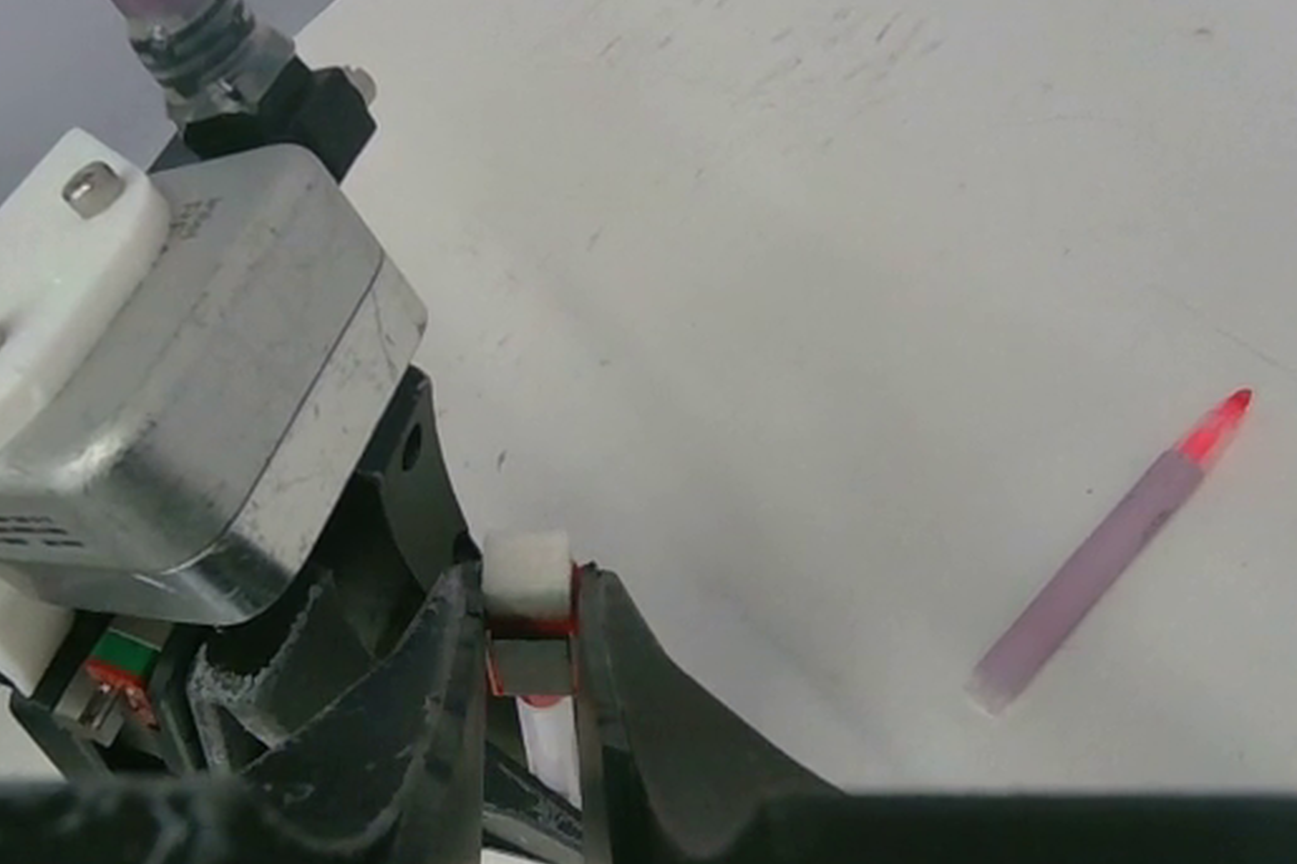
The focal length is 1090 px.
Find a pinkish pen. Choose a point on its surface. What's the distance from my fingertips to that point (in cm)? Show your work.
Where the fingertips would meet: at (536, 593), depth: about 14.9 cm
Pinkish pen: at (1109, 555), depth: about 27.3 cm
Forward = object depth - fingertip depth = 27.3 - 14.9 = 12.4 cm
Right of the fingertips: about 14.3 cm
Down from the fingertips: about 0.6 cm
Straight-line distance = sqrt(forward^2 + right^2 + down^2) = sqrt(12.4^2 + 14.3^2 + 0.6^2) = 18.9 cm
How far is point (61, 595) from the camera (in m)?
0.11
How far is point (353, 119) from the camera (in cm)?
12.1
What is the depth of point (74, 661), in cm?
13.9
